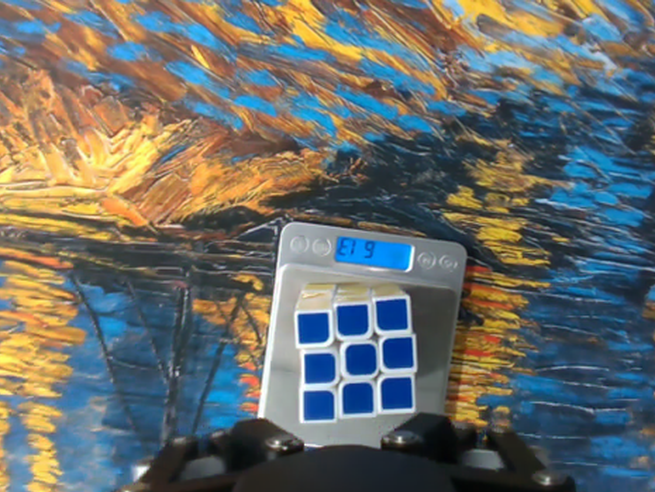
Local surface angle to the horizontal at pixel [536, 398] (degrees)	0 deg
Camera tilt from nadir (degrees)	6 deg
